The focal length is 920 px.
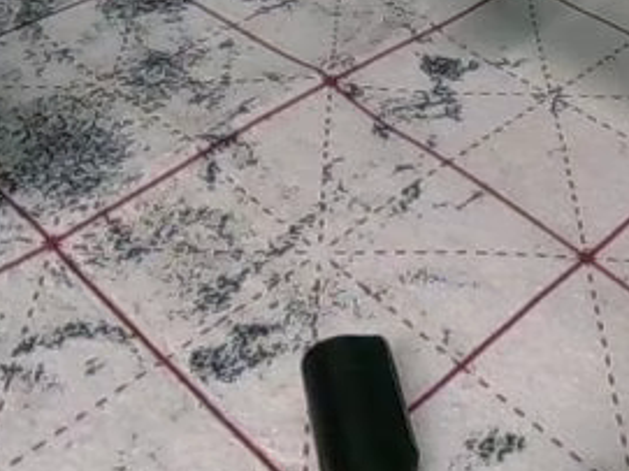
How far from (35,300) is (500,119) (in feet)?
0.483

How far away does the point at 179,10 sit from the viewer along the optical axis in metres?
0.331

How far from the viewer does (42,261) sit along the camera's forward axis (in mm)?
246

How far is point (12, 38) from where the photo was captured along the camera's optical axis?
1.046 ft

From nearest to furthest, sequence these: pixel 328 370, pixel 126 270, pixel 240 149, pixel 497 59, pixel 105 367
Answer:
pixel 328 370
pixel 105 367
pixel 126 270
pixel 240 149
pixel 497 59

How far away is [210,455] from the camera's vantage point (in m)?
0.205

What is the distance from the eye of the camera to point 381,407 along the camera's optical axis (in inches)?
7.56

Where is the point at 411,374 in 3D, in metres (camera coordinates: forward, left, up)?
(0.218, -0.023, -0.033)

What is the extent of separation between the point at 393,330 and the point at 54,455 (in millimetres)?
84

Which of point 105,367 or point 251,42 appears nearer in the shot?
point 105,367

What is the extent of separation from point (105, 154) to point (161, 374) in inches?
3.26

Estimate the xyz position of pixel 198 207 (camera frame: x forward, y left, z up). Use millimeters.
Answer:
(259, 32, 8)

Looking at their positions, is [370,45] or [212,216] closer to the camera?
[212,216]

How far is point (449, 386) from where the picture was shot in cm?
21.6

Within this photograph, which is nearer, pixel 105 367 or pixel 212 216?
pixel 105 367

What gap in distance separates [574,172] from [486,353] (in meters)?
0.074

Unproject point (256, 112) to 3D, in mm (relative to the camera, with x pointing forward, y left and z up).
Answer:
(287, 18, 38)

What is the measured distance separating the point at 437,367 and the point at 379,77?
4.57 inches

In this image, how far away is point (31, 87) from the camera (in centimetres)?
29.9

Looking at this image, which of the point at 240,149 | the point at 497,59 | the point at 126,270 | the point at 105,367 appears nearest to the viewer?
the point at 105,367

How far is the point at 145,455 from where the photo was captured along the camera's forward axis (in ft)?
0.673

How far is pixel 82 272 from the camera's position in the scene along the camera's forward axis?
24.3 centimetres

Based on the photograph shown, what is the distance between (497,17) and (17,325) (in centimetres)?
19.6
